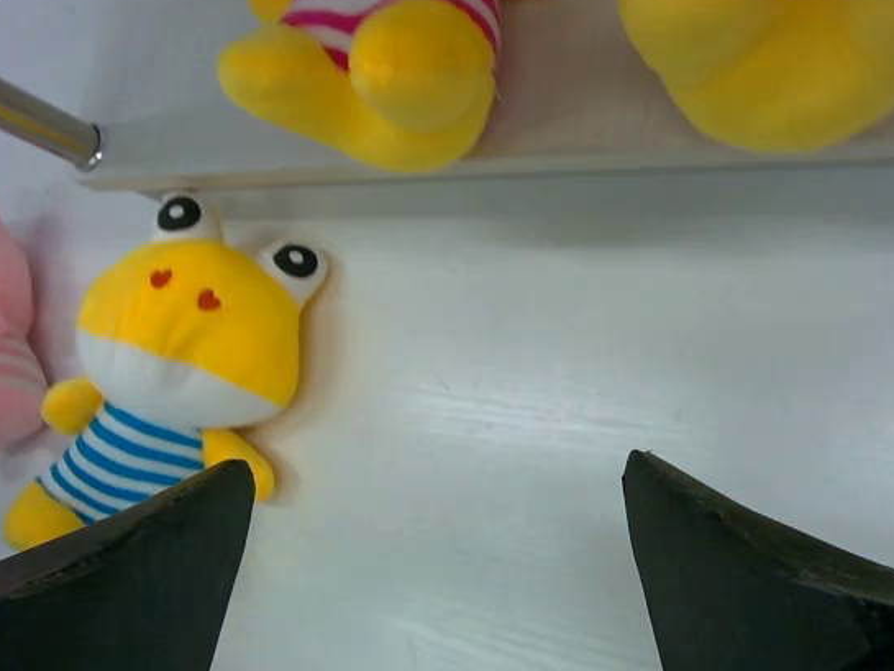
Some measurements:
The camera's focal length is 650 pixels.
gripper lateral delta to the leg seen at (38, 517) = Left 0.207 m.
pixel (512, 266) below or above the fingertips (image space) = Above.
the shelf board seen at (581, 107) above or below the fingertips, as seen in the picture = Above.
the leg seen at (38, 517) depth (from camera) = 0.324 m.
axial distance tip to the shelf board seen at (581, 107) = 0.151 m.
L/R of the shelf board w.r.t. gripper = Right.
